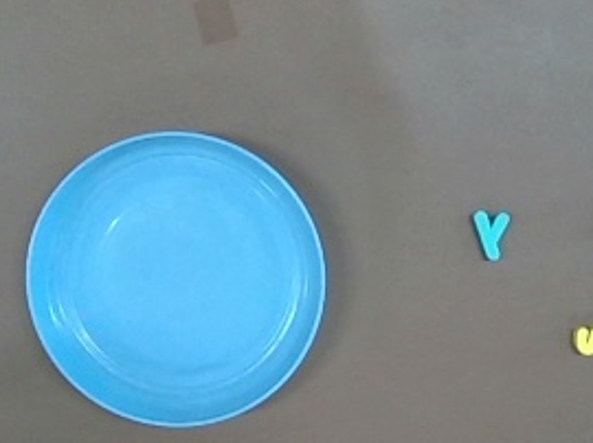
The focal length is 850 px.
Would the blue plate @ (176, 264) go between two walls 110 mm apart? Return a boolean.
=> False
